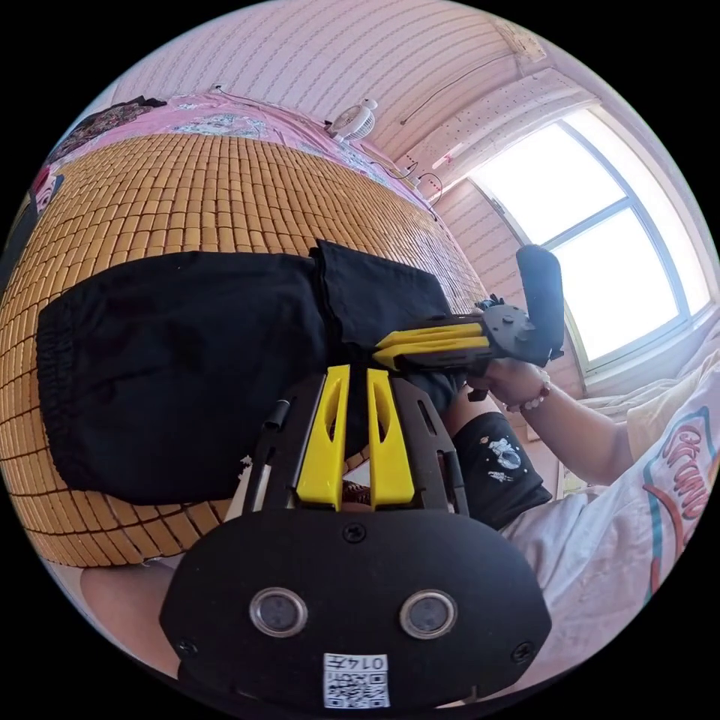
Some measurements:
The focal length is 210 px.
### In three-dimensional space, how far apart are point 418,264 and point 445,384 (centimeters)? Just the number.
38.3

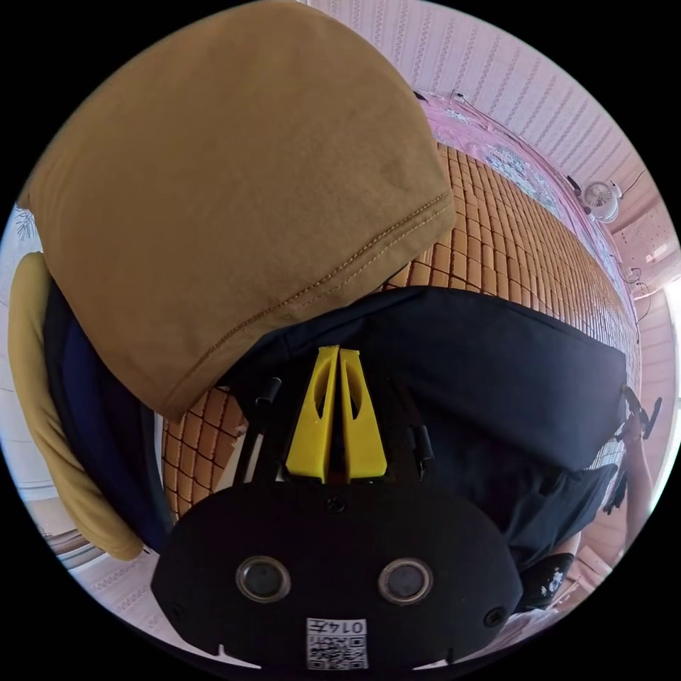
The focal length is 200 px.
### In three-dimensional space, how far apart are point 209,484 and point 172,318 (centimeters)? Just the number.
20.6

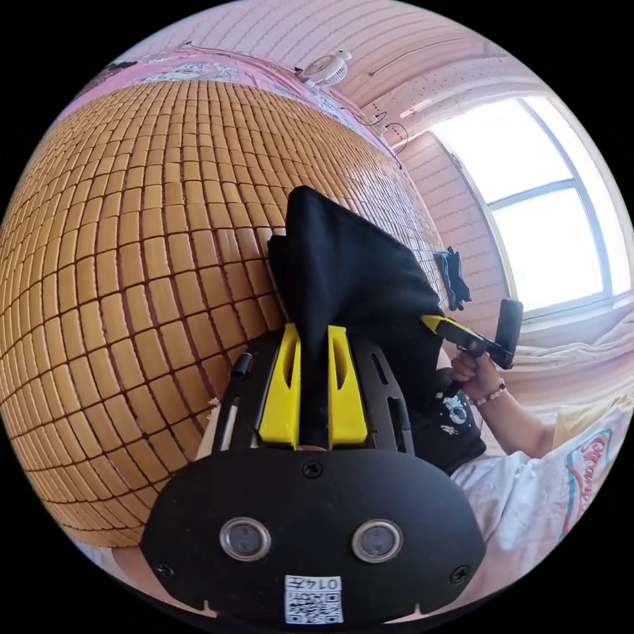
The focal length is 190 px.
### In three-dimensional space, how far apart are point 329,164 and point 231,181 (centimeters)? Just the number.
27.1

